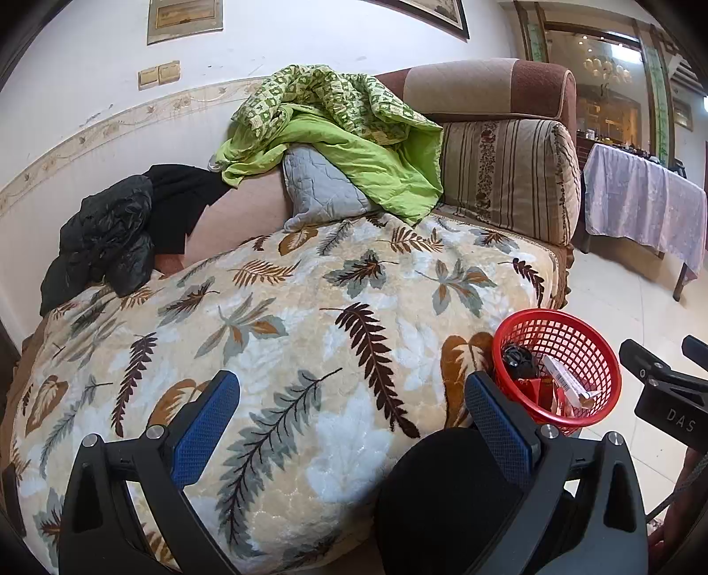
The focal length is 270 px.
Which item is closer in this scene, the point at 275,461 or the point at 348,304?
the point at 275,461

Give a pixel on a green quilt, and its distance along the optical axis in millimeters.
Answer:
(336, 133), 753 millimeters

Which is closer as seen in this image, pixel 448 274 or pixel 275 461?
pixel 275 461

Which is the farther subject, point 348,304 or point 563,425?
point 348,304

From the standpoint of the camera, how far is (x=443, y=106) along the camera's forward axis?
70.6cm

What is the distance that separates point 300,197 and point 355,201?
0.17 metres

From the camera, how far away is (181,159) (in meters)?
0.78

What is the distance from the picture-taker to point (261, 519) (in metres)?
0.17

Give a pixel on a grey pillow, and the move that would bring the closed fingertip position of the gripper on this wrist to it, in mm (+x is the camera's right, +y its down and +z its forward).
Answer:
[319, 190], offset (-95, -334, 611)

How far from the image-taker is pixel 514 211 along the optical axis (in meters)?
0.61

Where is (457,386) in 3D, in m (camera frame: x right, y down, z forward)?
(0.125, 0.110, 0.295)

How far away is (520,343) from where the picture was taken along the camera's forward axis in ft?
1.17

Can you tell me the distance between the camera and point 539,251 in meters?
0.53

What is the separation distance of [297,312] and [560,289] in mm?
666

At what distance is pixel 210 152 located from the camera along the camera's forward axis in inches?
33.31

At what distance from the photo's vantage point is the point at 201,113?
75.0cm

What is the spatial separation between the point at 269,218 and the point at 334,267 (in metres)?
0.41

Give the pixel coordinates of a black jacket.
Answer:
(106,235)

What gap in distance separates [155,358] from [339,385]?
0.31 metres

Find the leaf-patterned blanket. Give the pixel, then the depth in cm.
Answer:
(275, 336), 38.5 cm

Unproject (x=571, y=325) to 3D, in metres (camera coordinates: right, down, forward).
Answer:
(0.343, 0.048, 0.325)
